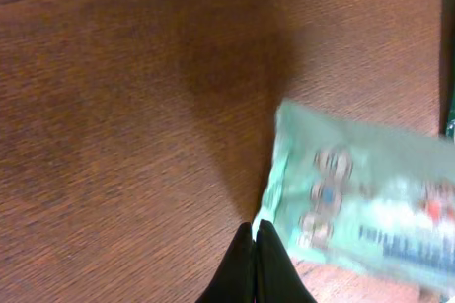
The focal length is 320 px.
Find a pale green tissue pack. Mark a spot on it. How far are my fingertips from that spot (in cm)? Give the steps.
Where the fingertips would meet: pixel (256, 239), depth ≈ 9.5 cm
Pale green tissue pack: pixel (392, 203), depth ≈ 12.2 cm
Ahead = object depth − fingertip depth = 12.2 − 9.5 = 2.7 cm
Right of the fingertips ≈ 5.2 cm
Down from the fingertips ≈ -0.4 cm
Distance = √(ahead² + right² + down²) = √(2.7² + 5.2² + (-0.4)²) = 5.9 cm
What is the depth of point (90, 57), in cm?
11.3
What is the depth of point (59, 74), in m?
0.108
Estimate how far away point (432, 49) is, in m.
0.236
